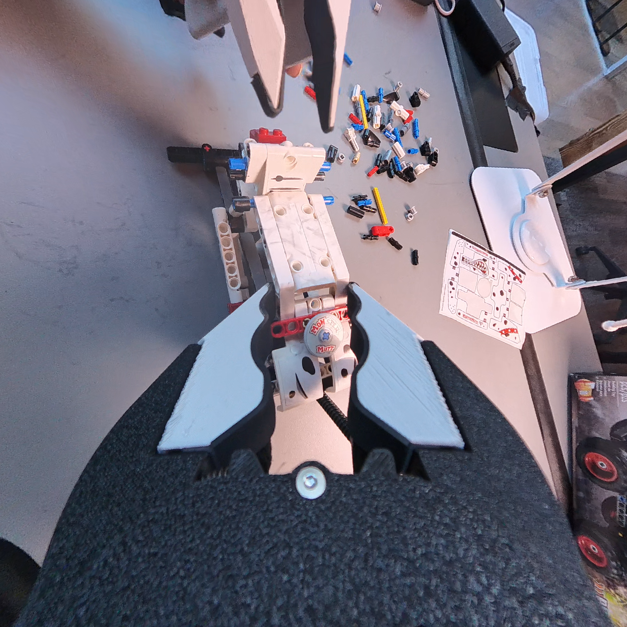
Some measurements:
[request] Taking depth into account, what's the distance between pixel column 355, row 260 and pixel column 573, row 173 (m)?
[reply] 2.029 meters
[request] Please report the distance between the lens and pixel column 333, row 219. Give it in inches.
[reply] 9.9 inches
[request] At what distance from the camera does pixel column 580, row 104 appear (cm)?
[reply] 222.8 centimeters
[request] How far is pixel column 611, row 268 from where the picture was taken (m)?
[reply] 1.681 meters
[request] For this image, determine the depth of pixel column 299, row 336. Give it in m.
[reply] 0.140 meters
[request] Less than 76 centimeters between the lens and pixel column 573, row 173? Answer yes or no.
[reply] No
